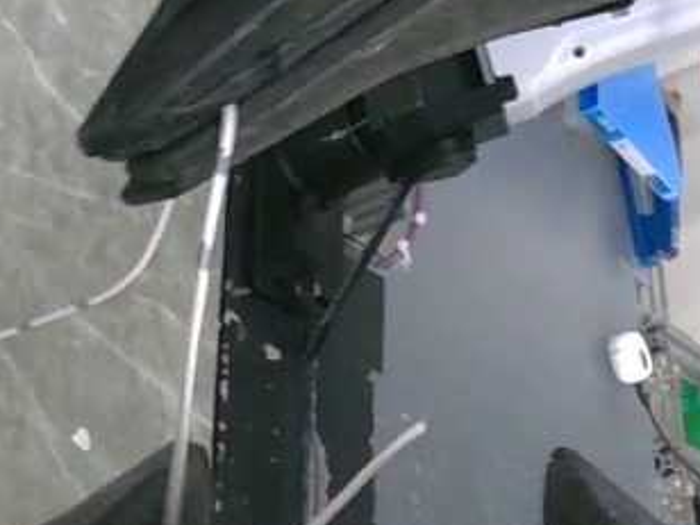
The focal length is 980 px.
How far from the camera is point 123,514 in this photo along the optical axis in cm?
10.9

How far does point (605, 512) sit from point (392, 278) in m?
0.530

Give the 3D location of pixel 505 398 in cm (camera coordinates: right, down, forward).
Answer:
(11.4, 9.9, 70.1)

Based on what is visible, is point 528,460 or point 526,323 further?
point 526,323

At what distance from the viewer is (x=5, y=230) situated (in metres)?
0.441

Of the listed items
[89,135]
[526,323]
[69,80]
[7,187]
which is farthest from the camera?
[526,323]

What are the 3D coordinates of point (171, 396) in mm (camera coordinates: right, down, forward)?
(-86, 66, 479)

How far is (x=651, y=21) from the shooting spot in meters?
0.476

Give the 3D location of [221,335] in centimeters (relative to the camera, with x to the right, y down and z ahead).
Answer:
(-6.6, 3.9, 51.7)

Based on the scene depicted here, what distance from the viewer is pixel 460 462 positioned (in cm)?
63.6

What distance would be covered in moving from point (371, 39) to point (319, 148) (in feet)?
1.395

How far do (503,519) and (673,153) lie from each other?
43.5 cm

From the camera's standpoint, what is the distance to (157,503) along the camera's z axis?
12.0cm

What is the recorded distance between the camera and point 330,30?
5.44 inches

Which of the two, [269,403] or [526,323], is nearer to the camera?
[269,403]

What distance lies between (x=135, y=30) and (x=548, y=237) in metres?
0.414

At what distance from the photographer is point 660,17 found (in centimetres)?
47.5

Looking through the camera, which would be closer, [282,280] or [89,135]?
[89,135]

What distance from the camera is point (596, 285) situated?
2.860 ft

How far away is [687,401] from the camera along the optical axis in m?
0.939

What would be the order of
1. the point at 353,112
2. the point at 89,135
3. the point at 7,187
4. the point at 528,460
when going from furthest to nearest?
the point at 528,460 → the point at 353,112 → the point at 7,187 → the point at 89,135

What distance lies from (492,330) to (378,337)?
134mm

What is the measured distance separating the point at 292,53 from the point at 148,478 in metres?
0.060
